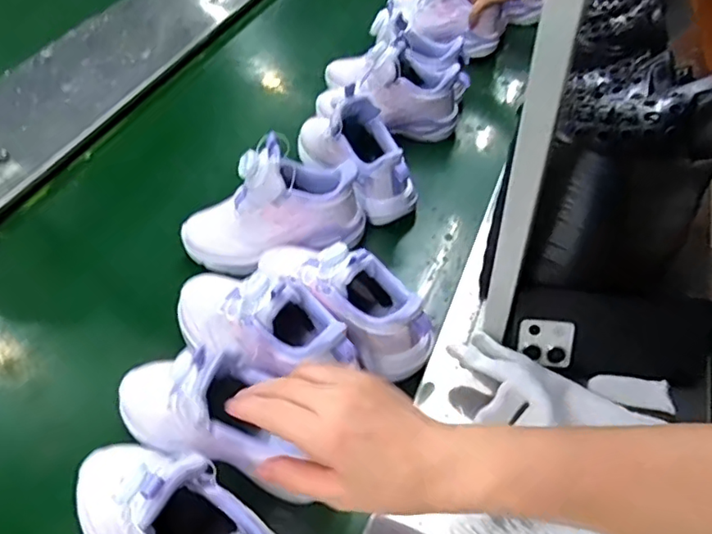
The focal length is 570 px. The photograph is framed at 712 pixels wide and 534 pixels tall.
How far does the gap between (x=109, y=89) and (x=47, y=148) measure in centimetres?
14.2

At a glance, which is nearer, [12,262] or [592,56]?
[12,262]

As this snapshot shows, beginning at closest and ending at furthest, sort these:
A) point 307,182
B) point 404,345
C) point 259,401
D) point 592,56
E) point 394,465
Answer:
point 394,465, point 259,401, point 404,345, point 307,182, point 592,56

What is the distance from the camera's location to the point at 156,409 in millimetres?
502

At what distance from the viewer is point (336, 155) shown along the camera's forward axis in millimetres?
686

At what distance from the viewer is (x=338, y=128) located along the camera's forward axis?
2.175ft

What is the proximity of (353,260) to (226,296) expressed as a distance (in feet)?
0.47

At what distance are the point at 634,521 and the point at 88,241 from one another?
0.66m

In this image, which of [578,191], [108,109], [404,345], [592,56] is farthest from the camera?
[108,109]

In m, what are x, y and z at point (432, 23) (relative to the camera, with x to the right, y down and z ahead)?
(0.125, -0.401, 0.942)

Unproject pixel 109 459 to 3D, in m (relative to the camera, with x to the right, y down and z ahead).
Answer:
(-0.204, 0.160, 0.473)

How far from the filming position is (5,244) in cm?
69.1

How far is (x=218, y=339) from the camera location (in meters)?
0.53

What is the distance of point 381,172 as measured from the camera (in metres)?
0.64

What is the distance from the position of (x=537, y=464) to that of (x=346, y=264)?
251mm

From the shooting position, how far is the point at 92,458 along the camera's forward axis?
0.47 m

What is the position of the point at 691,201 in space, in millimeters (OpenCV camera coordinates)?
(263, -52, 449)

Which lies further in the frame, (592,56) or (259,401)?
(592,56)

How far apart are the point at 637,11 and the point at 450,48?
24.3 cm

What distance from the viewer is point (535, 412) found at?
0.45 meters

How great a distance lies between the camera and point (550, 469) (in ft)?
1.04

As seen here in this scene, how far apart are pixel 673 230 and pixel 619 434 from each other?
213 mm

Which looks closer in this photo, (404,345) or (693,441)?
(693,441)
